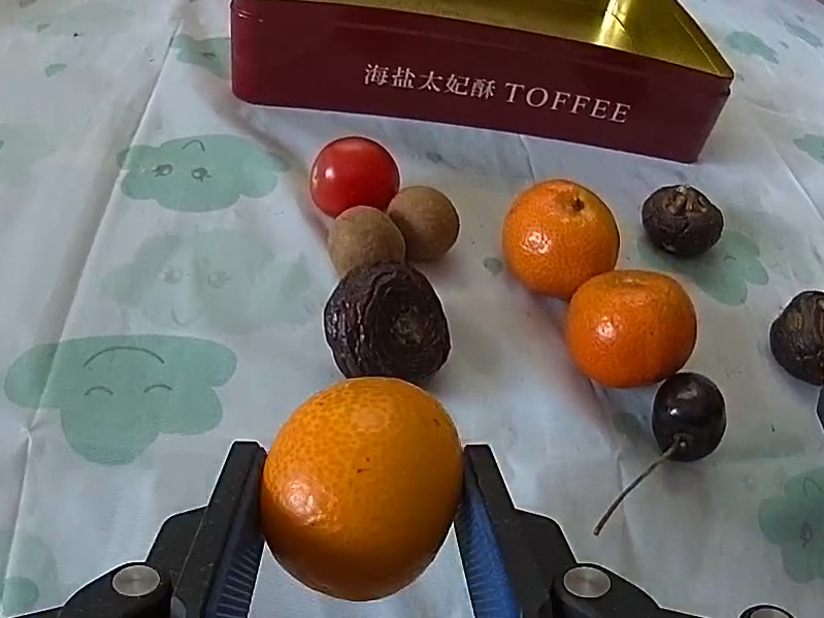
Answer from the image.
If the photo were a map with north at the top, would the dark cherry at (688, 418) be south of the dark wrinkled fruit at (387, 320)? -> yes
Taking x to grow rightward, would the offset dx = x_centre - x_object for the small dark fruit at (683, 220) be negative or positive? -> negative
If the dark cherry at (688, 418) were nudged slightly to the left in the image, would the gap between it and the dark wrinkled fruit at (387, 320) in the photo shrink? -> yes
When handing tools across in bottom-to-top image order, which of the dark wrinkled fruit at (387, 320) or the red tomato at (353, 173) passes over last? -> the red tomato
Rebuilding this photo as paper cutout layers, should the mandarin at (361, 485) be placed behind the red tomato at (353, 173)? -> no
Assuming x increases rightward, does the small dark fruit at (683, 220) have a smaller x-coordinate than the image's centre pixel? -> no
